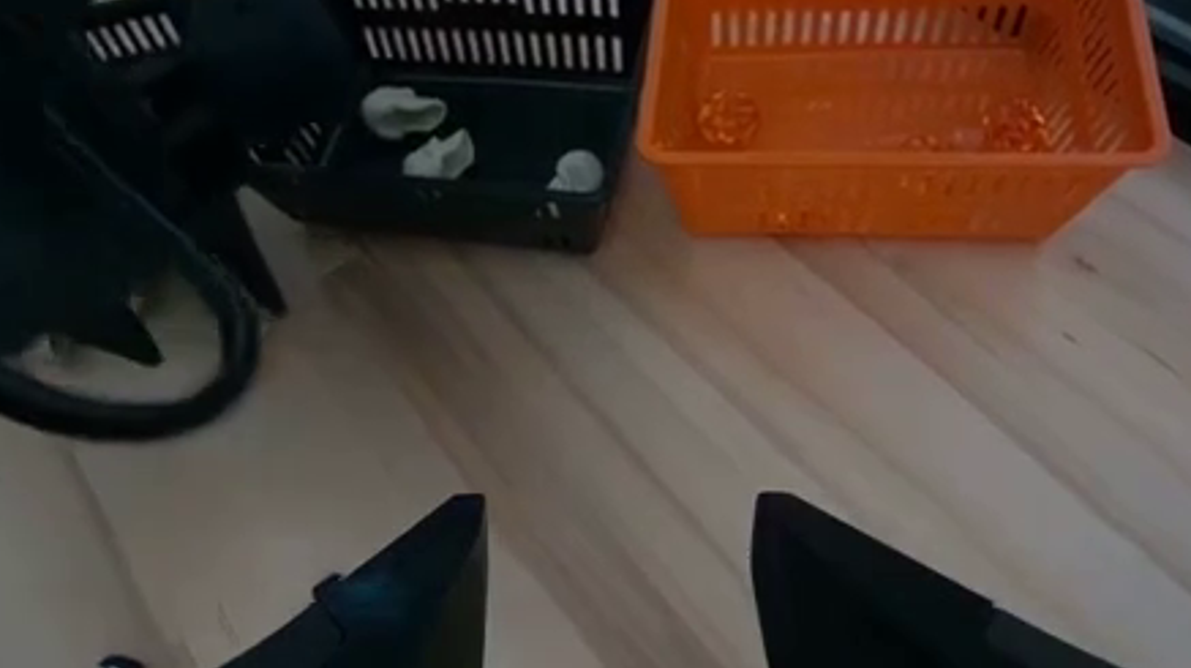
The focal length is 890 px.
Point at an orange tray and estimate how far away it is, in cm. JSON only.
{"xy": [906, 42], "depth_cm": 34.7}
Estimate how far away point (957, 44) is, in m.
0.344
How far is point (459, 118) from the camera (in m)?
0.378
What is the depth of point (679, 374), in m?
0.310
